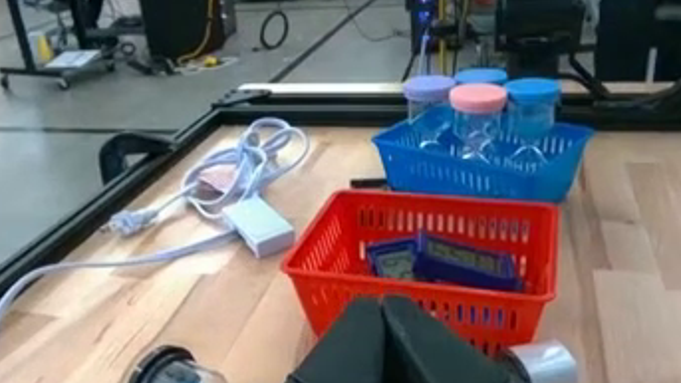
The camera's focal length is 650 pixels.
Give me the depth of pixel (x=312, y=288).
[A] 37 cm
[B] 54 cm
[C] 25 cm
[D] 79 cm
A
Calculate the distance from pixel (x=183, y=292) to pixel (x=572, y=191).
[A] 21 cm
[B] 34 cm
B
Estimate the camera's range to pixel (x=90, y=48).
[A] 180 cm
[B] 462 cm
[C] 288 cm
B
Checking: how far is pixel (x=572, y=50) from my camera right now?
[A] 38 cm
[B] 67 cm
B
